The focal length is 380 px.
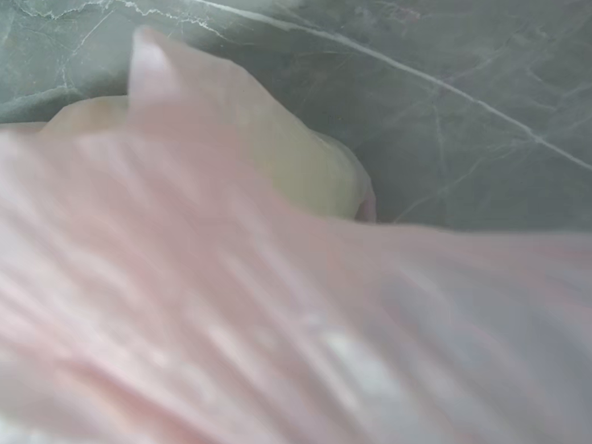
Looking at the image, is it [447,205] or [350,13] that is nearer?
[447,205]

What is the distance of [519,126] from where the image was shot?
7.99 inches

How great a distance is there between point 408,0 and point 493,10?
0.043 metres

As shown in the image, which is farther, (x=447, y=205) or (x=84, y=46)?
(x=84, y=46)

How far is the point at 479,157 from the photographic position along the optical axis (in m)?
0.206

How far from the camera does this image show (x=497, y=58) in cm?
21.0

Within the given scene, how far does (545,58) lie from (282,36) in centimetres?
14.1

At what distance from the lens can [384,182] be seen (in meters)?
0.217

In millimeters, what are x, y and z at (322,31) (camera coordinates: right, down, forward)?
(16, -114, 241)

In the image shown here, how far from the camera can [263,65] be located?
0.822ft

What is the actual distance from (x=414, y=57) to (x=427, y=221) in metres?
0.086

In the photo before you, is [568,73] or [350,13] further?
[350,13]

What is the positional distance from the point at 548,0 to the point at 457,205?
0.346 feet

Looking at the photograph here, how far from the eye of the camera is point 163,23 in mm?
285

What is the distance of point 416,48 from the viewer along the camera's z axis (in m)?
0.222

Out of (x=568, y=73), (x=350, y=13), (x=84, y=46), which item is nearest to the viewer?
(x=568, y=73)

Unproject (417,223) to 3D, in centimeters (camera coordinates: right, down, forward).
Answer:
(5.8, -0.1, 21.0)

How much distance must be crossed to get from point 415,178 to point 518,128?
0.049m

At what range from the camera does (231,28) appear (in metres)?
0.263

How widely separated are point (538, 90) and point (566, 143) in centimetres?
2.7

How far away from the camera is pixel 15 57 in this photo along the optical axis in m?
0.346

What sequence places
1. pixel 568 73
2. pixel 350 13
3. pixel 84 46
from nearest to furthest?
pixel 568 73, pixel 350 13, pixel 84 46

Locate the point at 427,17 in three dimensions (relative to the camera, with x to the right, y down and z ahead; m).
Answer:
(0.071, -0.108, 0.223)
